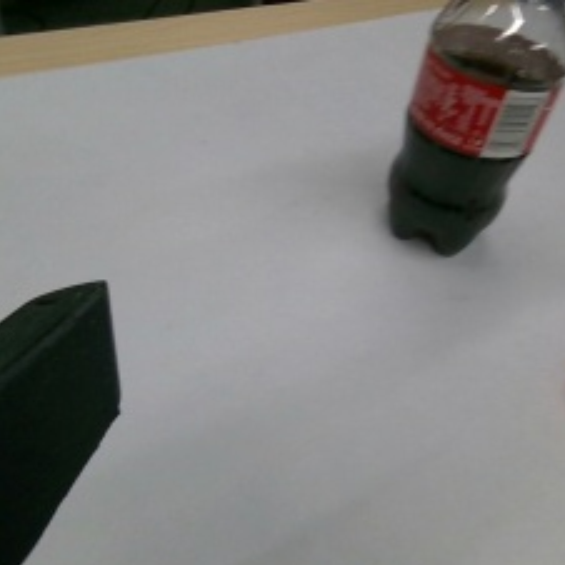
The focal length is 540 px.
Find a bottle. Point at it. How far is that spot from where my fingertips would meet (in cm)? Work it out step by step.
Where the fingertips would meet: at (374, 331), depth ≈ 11.2 cm
Bottle: at (498, 56), depth ≈ 21.5 cm
Forward = object depth - fingertip depth = 21.5 - 11.2 = 10.3 cm
Right of the fingertips ≈ 6.0 cm
Down from the fingertips ≈ -10.4 cm
Total distance = √(forward² + right² + down²) = √(10.3² + 6.0² + (-10.4)²) = 15.8 cm
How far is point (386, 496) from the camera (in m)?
0.199
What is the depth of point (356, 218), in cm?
29.7
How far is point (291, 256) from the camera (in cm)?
27.1
